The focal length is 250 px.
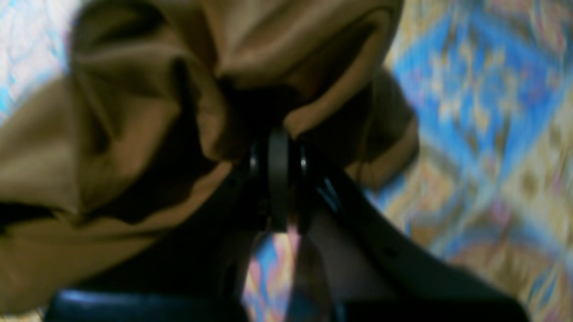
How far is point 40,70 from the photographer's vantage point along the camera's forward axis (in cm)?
25.5

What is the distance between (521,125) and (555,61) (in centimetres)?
5.4

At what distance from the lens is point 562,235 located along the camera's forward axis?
118mm

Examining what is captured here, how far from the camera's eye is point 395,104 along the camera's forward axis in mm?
156

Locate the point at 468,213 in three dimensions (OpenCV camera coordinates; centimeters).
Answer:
(9.7, 2.8, 13.0)

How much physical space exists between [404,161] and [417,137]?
0.060ft

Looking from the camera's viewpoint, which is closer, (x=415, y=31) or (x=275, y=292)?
(x=275, y=292)

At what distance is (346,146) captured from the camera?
0.451 feet

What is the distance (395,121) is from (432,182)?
4.1 centimetres

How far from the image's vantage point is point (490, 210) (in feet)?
0.42

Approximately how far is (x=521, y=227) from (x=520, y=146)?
0.151ft

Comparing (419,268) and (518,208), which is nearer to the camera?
(419,268)

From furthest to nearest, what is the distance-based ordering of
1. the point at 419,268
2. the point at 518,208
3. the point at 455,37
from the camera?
the point at 455,37 → the point at 518,208 → the point at 419,268

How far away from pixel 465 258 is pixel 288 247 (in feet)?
0.30

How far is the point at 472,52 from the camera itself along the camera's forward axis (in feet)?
0.54

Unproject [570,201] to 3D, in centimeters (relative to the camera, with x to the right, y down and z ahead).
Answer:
(14.4, 2.0, 12.2)

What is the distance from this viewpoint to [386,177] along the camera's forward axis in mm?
138

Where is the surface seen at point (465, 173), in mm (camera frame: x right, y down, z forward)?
(101, 7, 137)

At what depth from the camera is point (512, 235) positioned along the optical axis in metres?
0.12

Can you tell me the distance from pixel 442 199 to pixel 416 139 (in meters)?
0.04

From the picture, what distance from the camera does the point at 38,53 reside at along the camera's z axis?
270mm

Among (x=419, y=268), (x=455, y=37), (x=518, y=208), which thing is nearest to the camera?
(x=419, y=268)

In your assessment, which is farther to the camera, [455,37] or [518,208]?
[455,37]
